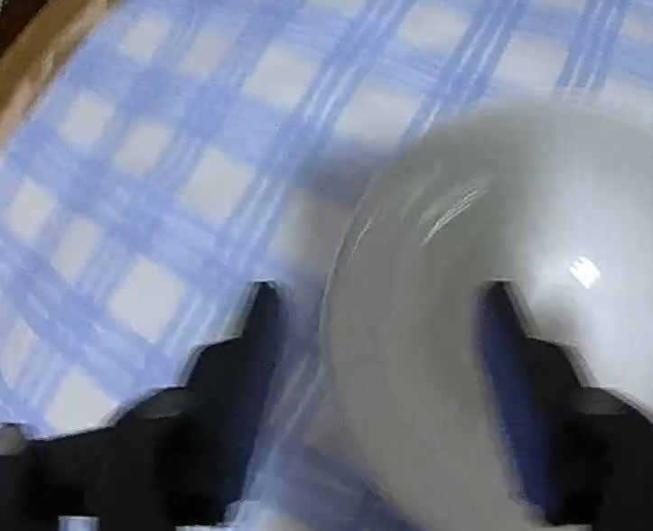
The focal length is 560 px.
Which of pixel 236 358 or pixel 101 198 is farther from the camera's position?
pixel 101 198

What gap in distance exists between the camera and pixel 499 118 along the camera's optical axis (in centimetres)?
15.0

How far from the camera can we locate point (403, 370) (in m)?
0.14

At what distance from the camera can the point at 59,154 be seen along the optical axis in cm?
26.8

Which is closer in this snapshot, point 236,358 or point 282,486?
point 236,358

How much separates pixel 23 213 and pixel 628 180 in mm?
274

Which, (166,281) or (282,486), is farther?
(166,281)

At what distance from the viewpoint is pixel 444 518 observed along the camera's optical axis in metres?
0.13

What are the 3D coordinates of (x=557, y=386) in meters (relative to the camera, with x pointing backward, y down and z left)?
(-0.084, 0.021, -0.037)

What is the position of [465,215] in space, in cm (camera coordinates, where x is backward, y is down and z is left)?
(-15.4, -1.4, -3.9)

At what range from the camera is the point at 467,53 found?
0.23 metres

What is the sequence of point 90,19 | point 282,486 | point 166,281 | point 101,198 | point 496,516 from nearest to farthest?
point 496,516
point 282,486
point 166,281
point 101,198
point 90,19

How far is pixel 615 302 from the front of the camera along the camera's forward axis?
16.4cm

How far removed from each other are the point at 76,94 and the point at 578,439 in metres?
0.29

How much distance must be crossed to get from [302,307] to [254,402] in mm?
118

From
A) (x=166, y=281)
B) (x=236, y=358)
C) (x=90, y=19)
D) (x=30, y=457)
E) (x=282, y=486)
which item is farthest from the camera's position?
(x=90, y=19)

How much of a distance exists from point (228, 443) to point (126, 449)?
16 millimetres

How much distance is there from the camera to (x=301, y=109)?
0.24 metres

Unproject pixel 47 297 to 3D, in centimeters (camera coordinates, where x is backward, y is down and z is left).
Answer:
(-23.8, 2.0, 13.0)

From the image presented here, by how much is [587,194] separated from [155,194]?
0.587 ft

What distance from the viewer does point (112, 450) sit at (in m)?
0.07

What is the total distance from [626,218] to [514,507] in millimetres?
93

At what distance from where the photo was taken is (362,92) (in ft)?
0.77
